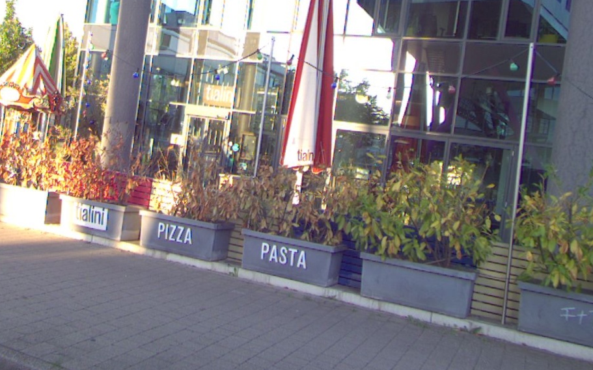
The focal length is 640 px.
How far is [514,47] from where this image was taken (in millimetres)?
14441

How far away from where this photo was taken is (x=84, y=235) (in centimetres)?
773

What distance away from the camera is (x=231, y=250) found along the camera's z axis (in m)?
7.57

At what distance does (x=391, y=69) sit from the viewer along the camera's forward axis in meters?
15.4

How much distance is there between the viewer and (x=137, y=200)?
809 cm

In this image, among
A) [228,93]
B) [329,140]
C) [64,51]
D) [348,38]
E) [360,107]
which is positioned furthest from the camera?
[360,107]

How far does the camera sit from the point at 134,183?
7856 millimetres

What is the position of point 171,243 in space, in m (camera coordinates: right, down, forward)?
(-1.43, 0.65, 7.28)

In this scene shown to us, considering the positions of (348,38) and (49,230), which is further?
(348,38)

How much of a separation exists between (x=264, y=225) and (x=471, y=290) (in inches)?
82.1

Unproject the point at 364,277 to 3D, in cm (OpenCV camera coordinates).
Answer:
(68, 93, 706)

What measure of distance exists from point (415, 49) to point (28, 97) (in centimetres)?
874

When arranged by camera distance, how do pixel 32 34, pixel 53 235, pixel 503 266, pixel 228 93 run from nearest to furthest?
pixel 503 266 < pixel 53 235 < pixel 228 93 < pixel 32 34

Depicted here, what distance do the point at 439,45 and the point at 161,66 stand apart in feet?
28.4

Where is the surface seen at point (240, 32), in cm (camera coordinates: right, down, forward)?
(-148, -384, 1657)

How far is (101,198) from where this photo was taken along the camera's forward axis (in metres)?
8.02

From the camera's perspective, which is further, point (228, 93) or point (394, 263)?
point (228, 93)

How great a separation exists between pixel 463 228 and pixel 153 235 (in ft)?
11.0

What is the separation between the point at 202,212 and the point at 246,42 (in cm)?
1015

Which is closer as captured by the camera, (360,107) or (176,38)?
(176,38)

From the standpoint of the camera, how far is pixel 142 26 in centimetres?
1147

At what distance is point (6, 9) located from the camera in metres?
28.8

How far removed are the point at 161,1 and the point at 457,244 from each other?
13446 mm
